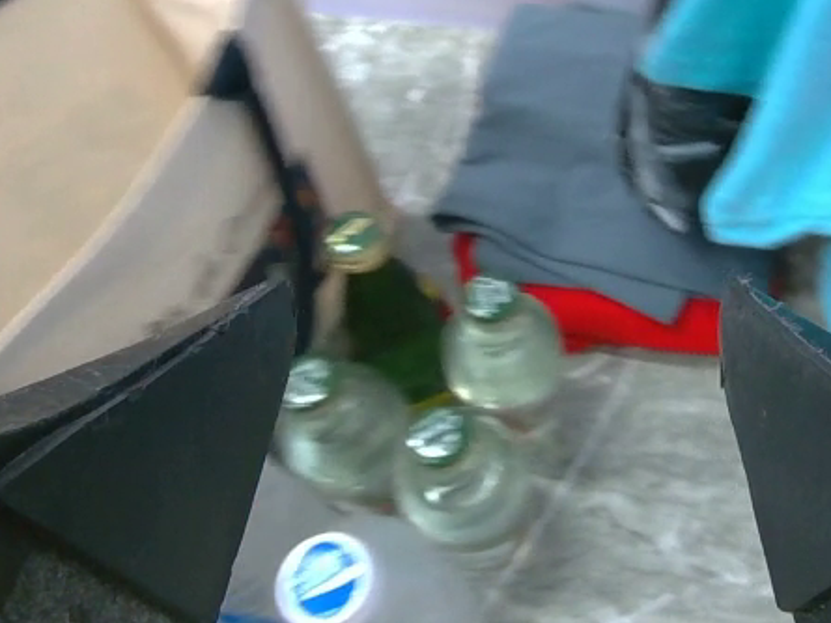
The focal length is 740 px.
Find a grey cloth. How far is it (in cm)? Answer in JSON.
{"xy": [544, 198], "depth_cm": 52.3}
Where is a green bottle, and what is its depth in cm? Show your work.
Pixel: (391, 310)
Edge pixels: (344, 321), (435, 298)
Apparent size = √((435 - 344)² + (321 - 298)²) = 94 px
True size ≈ 5.0 cm
Depth = focal length · true size / apparent size = 740 · 5.0 / 94 = 39.4 cm
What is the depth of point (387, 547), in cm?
27.5
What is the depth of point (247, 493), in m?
0.13
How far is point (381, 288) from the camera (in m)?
0.37
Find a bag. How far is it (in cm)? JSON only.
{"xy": [137, 138], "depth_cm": 48.5}
